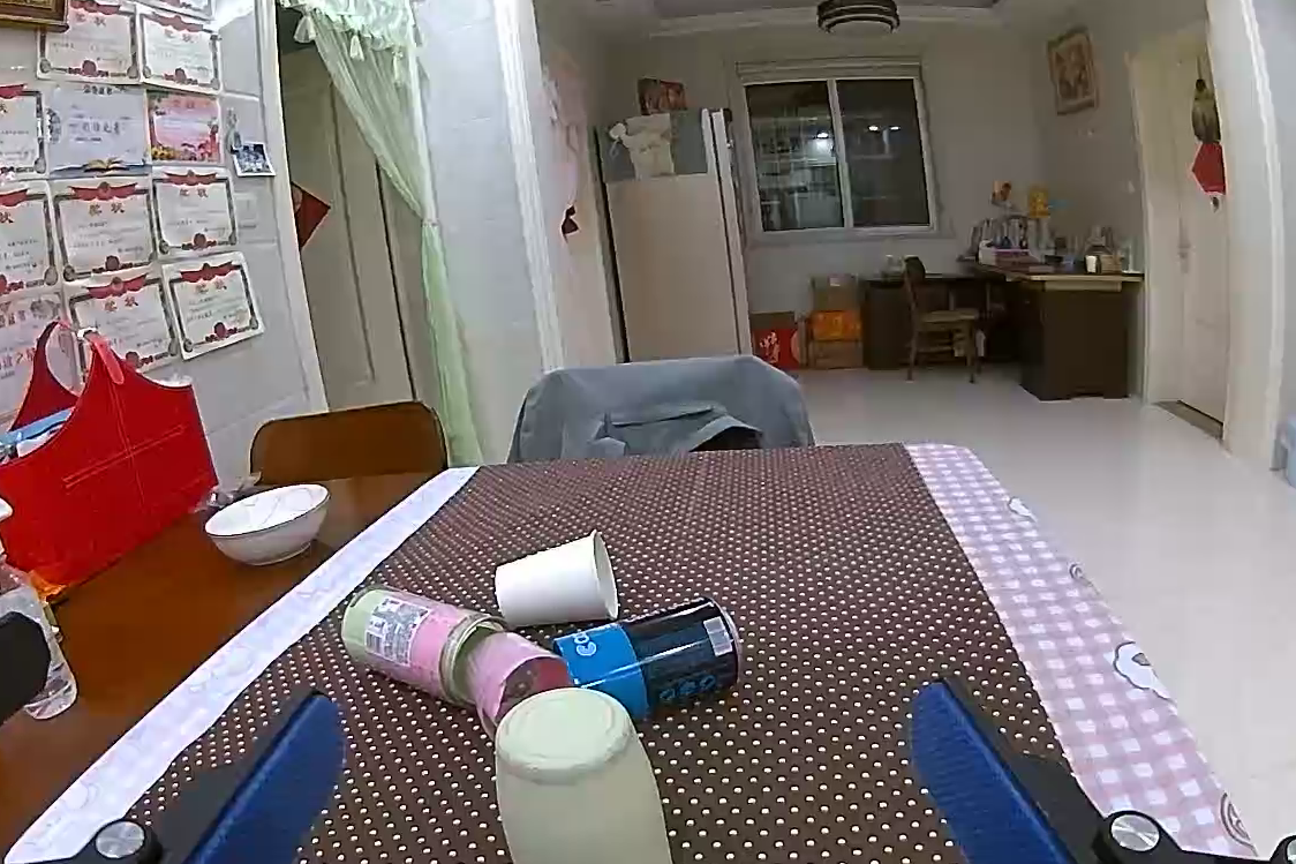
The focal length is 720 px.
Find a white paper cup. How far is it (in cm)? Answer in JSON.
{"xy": [575, 782], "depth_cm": 26.8}
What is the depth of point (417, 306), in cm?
250.1
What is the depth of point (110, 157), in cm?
99.0
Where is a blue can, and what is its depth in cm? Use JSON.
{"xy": [658, 662], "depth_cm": 42.1}
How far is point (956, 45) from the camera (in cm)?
399.7
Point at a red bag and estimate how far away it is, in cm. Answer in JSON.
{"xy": [127, 465], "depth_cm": 89.0}
